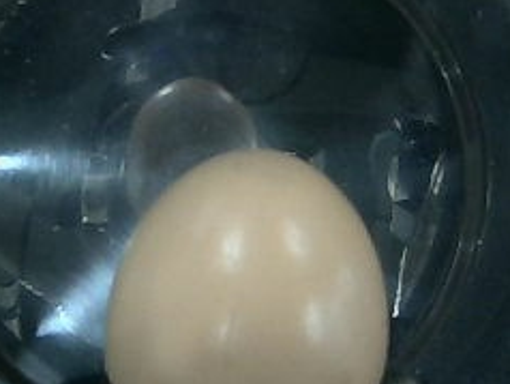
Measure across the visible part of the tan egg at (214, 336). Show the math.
Physical span ≈ 4.2 cm
Opposite edges: (108, 336), (386, 336)
Span in pixels = 386 - 108 = 278 px
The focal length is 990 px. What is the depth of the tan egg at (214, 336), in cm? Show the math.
Depth = focal length × physical span / span in pixels = 990 × 4.2 / 278 = 15.0 cm
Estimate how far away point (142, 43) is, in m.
0.25
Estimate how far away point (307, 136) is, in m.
0.25
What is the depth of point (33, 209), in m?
0.25
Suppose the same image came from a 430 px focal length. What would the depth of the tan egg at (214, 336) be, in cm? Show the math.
Depth = focal length × physical span / span in pixels = 430 × 4.2 / 278 = 6.5 cm
